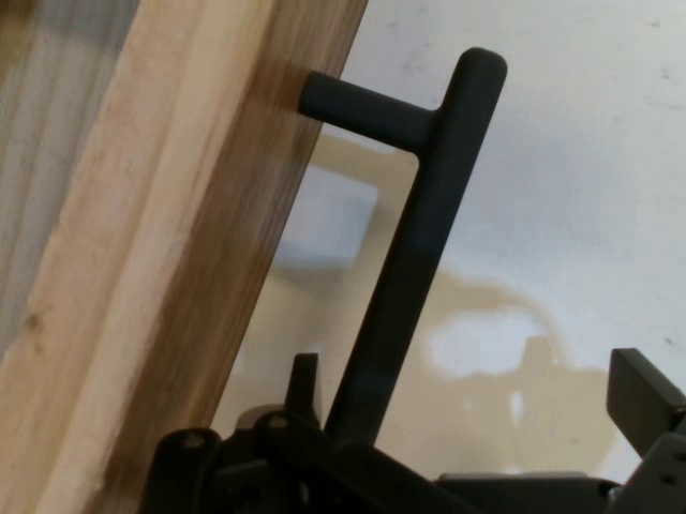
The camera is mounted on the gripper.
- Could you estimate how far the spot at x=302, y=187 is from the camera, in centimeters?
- 26.4 cm
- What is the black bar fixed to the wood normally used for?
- It is normally gripped to pull open a drawer or door.
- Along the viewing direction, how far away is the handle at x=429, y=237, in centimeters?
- 16.9 cm
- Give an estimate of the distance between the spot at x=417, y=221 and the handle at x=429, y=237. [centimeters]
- 0.5 cm
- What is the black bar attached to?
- It is attached to the side of the wooden piece.
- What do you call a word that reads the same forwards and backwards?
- A palindrome
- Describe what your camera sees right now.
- A black bar-shaped handle is attached to a piece of light brown wood, above a pale surface with shadows on it, with parts of a black gripper at the bottom edge.
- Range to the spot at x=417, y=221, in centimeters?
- 16.9 cm
